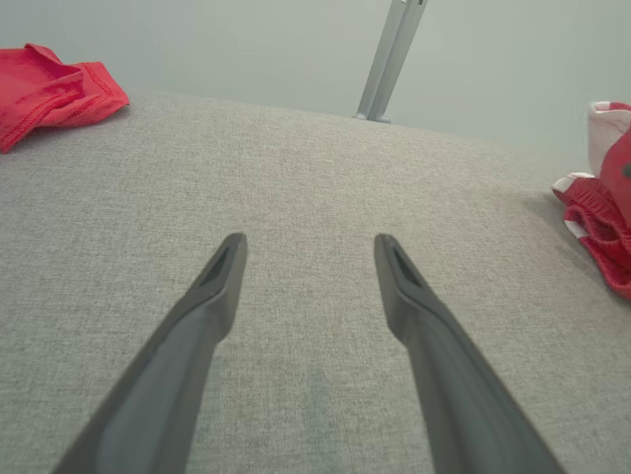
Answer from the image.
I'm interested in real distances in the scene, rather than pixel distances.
How far is the spot at (396, 393) to the spot at (9, 444)? A rough figure will do. Tell me briefly.
~6in
What is the true 3D distance from the spot at (315, 260) to the spot at (182, 398)? A rough figure will do. Tell me briefly.
approx 5in
The spot at (315, 260) or the spot at (396, 393), farther from camera? Tell me briefly.
The spot at (315, 260) is deeper.
does the spot at (182, 398) sit closer to the lens than the spot at (572, 439) does
(Y/N)
Y
What's the z-distance of the spot at (600, 171) from the camera? A rough figure will do. Tell me briefly.
Somewhere near 10in.
